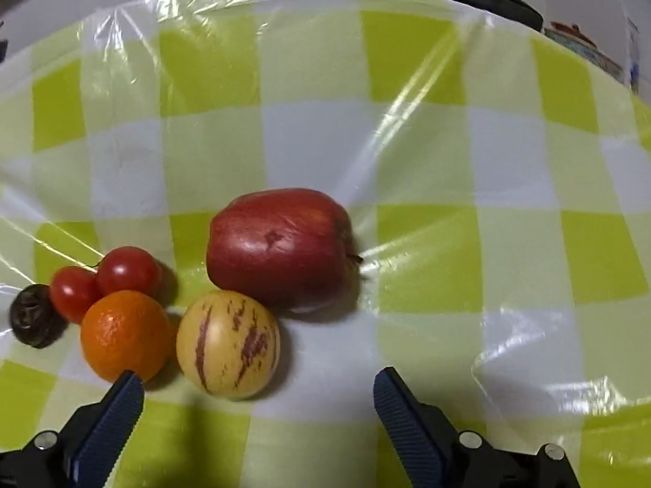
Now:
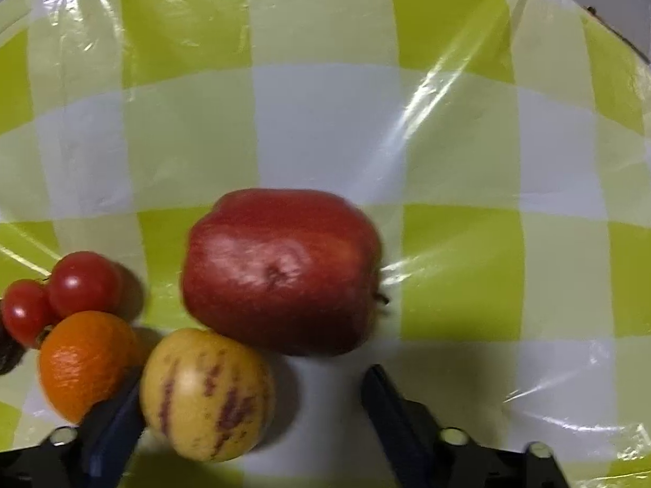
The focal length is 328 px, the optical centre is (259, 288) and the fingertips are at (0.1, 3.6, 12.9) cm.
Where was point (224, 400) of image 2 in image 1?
[246, 333]
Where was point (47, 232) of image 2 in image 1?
[90, 231]
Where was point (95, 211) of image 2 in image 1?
[135, 215]
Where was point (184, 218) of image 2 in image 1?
[206, 220]
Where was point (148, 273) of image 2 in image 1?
[177, 266]
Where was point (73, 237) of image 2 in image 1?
[114, 235]
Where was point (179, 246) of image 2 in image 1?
[204, 237]
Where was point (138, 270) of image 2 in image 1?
[170, 263]
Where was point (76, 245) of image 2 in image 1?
[118, 241]
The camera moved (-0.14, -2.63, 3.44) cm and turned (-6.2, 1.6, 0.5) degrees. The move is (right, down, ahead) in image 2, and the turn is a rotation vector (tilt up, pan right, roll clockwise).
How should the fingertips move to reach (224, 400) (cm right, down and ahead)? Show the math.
Match in image 1: (246, 333)
Lens distortion: small
With the camera's turn undone = (246, 333) rotated by (6.2, -1.6, -0.5) degrees = (237, 297)
Parallax in y = 297 - 400 = -103 px
Pixels from centre = 297 - 288 = 9 px
Depth = (focal length × move down - pixels from centre × move ahead) / parallax = (328 × (-2.63) - 9 × 3.44) / (-103) = (-862.64 - 30.96) / (-103) = -893.6 / (-103) = 8.7 cm
Right of the camera ≈ -1.0 cm
Down from the camera ≈ 3.1 cm
Offset = (right, down, depth) - fingertips = (-1.0, 3.1, 8.7) - (0.1, 3.6, 12.9) = (-1.1, -0.5, -4.2) cm
Between the fingers? maybe
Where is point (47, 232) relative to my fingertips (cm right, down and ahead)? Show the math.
Match in image 1: (90, 231)
Lens distortion: large, but it has little effect on this depth
With the camera's turn undone = (90, 231) rotated by (6.2, -1.6, -0.5) degrees = (73, 194)
Parallax in y = 194 - 232 = -38 px
Pixels from centre = 194 - 288 = -94 px
Depth = (focal length × move down - pixels from centre × move ahead) / parallax = (328 × (-2.63) - (-94) × 3.44) / (-38) = (-862.64 - (-323.36)) / (-38) = -539.28 / (-38) = 14.2 cm
Right of the camera ≈ -10.9 cm
Down from the camera ≈ -2.9 cm
Offset = (right, down, depth) - fingertips = (-10.9, -2.9, 14.2) - (0.1, 3.6, 12.9) = (-11.0, -6.5, 1.3) cm
Between the fingers? no
